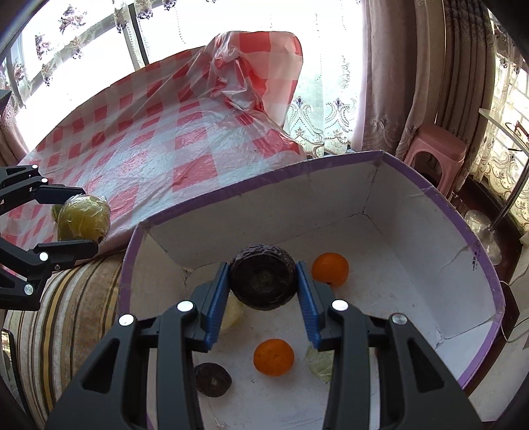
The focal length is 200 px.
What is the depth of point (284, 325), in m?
0.21
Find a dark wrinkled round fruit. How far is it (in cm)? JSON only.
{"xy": [263, 280], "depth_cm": 10.8}
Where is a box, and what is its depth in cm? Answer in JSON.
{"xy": [412, 197], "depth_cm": 19.3}
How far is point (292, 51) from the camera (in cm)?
28.6
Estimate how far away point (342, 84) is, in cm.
79.2
